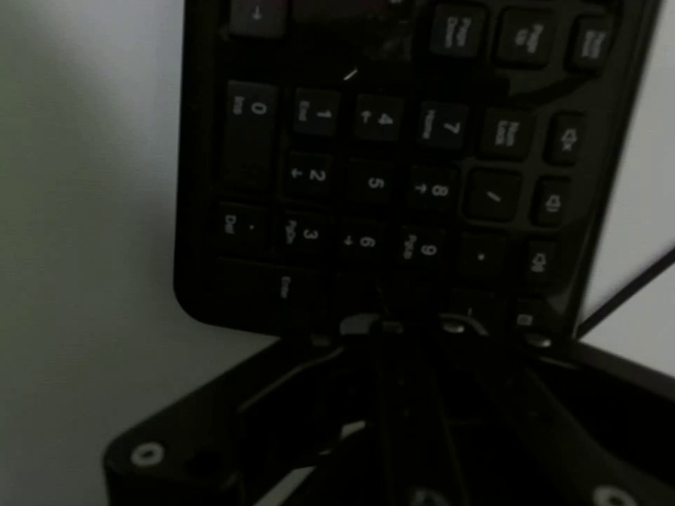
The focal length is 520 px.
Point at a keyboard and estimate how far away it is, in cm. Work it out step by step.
Position in the image: (402, 132)
Endpoints: (179, 166), (615, 169)
Apparent size = sqrt((615 - 179)**2 + (169 - 166)**2) = 436 px
Actual size ~ 13.5 cm
Depth = focal length * actual size / apparent size = 520 * 13.5 / 436 = 16.1 cm
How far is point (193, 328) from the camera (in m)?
0.197
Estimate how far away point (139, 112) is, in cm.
17.6
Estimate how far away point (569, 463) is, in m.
0.074
